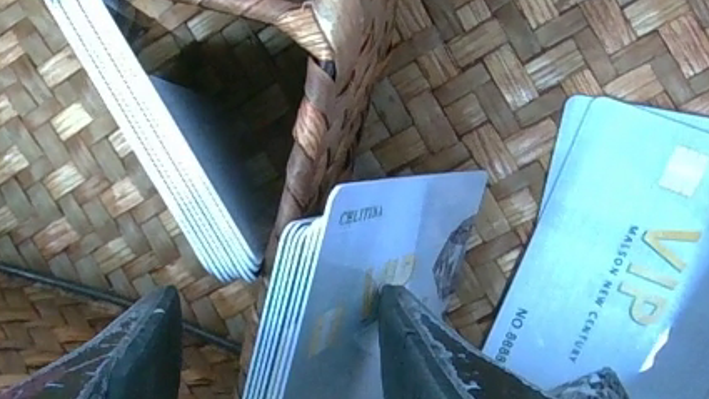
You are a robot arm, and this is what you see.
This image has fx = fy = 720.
Operator: tcp to the white credit card located at (x=674, y=204) along the approach axis, how far
A: 3.3cm
B: 7.2cm
C: 1.5cm
D: 0.7cm
Robot: A
Operator: Could you tell me how far to the left or right the white credit card located at (x=674, y=204) is from the fingers?
A: right by 9.7cm
B: left by 9.7cm
Robot: A
